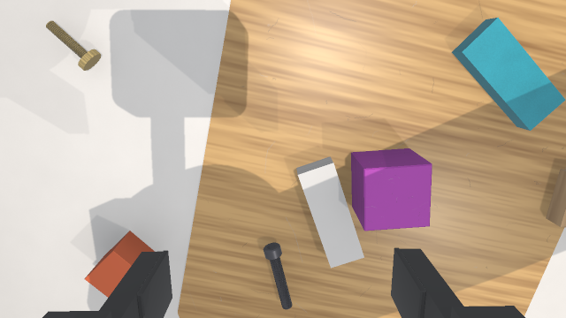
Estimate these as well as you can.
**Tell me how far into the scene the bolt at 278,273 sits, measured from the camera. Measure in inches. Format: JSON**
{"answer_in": 10.6}

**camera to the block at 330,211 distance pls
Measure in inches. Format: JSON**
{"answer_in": 9.9}

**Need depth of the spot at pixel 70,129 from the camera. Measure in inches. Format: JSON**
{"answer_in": 9.8}

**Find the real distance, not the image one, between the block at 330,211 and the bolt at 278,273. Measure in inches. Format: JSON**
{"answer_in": 2.4}

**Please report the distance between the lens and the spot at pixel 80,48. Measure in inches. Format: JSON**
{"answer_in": 9.0}

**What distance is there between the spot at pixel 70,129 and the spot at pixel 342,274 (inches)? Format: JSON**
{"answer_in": 8.5}

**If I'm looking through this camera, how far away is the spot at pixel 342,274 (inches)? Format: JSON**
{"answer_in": 11.1}

